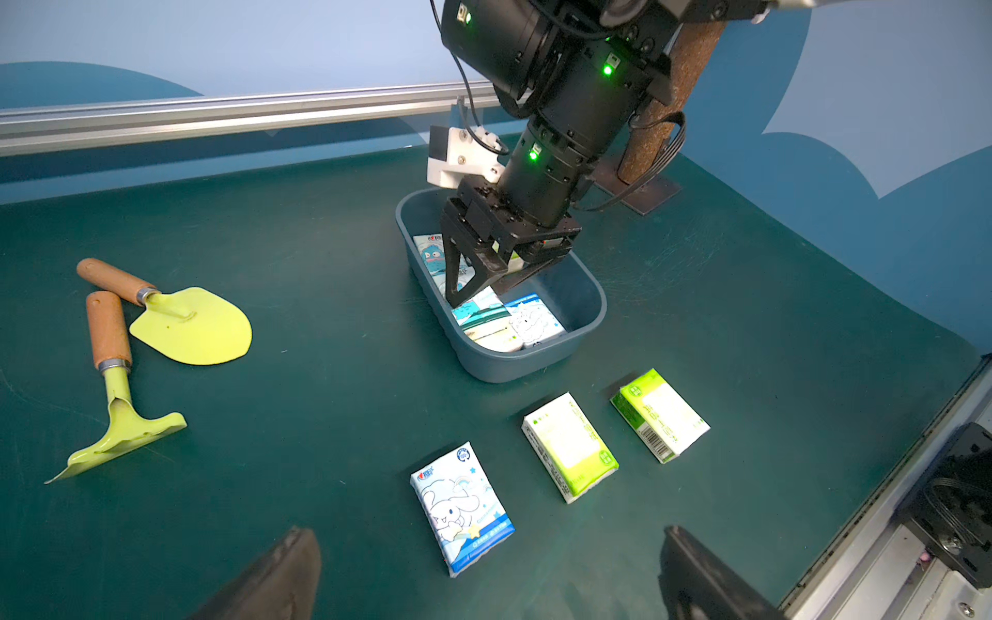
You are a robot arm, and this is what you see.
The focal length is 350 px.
How far should the end effector advance along its axis to be level with the grey-blue storage box at <573, 295>? -> 30.1 cm
How far forward until the jaws are level with the end lime pack at <649, 403>? -> 19.8 cm
Is the grey-blue storage box at <573, 295> positioned to the left or right of the gripper in this frame? -> right
The gripper needs to line up with the end lime pack at <649, 403>; what side-to-side move does that take? -> 14.9 cm right
